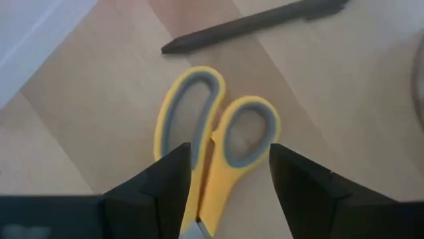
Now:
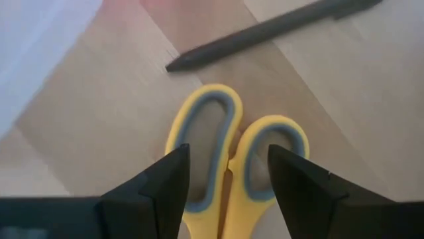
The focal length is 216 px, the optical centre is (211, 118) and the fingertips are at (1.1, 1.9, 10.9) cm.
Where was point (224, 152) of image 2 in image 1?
[208, 126]
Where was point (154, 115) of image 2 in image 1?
[148, 90]
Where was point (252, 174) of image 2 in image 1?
[231, 145]
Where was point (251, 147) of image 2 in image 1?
[231, 122]
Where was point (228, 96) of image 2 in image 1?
[214, 77]
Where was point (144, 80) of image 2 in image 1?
[141, 60]
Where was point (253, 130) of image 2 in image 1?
[233, 106]
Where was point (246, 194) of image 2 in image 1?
[226, 160]
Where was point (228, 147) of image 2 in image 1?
[211, 121]
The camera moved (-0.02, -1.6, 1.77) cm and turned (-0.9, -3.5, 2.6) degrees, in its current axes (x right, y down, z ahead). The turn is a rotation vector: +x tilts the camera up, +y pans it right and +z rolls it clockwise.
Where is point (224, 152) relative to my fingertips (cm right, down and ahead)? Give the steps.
In image 1: (208, 126)
Lens distortion: small
Corrected for the turn = (208, 126) rotated by (0.9, 3.5, -2.6) degrees = (221, 122)
Shift in y = 122 - 152 = -30 px
Pixels from centre = 122 - 118 = 4 px
Depth = (focal length * move down - pixels from centre * move ahead) / shift = (216 * (-1.6) - 4 * 1.77) / (-30) = (-345.6 - 7.08) / (-30) = -352.68 / (-30) = 11.8 cm
Right of the camera = (x - centre x) * depth / focal length = (224 - 211) * 11.8 / 216 = 0.7 cm
Down from the camera = (y - centre y) * depth / focal length = (152 - 118) * 11.8 / 216 = 1.9 cm
Offset = (right, down, depth) - fingertips = (0.7, 1.9, 11.8) - (1.1, 1.9, 10.9) = (-0.4, 0.0, 0.9) cm
Would the fingertips close on that exact spot? maybe
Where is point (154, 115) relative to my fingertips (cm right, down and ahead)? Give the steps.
In image 1: (148, 90)
Lens distortion: small
Corrected for the turn = (148, 90) rotated by (0.9, 3.5, -2.6) degrees = (161, 90)
Shift in y = 90 - 115 = -25 px
Pixels from centre = 90 - 118 = -28 px
Depth = (focal length * move down - pixels from centre * move ahead) / shift = (216 * (-1.6) - (-28) * 1.77) / (-25) = (-345.6 - (-49.56)) / (-25) = -296.04 / (-25) = 11.8 cm
Right of the camera = (x - centre x) * depth / focal length = (154 - 211) * 11.8 / 216 = -3.1 cm
Down from the camera = (y - centre y) * depth / focal length = (115 - 118) * 11.8 / 216 = -0.2 cm
Offset = (right, down, depth) - fingertips = (-3.1, -0.2, 11.8) - (1.1, 1.9, 10.9) = (-4.2, -2.1, 0.9) cm
Would the fingertips close on that exact spot? no
